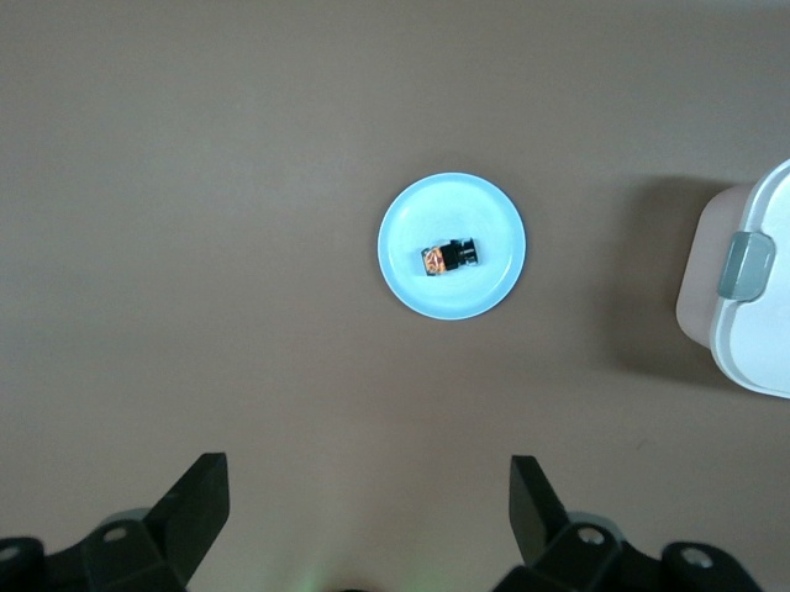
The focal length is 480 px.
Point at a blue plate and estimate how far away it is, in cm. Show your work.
Pixel: (448, 206)
Edge pixels: (378, 246), (526, 246)
Size in the image = 526 - 378 = 148 px
Actual size ≈ 18.7 cm
Depth = focal length × actual size / size in the image = 480 × 18.7 / 148 = 60.6 cm
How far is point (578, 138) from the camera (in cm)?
58.9
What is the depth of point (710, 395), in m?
0.63
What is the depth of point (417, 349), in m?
0.65
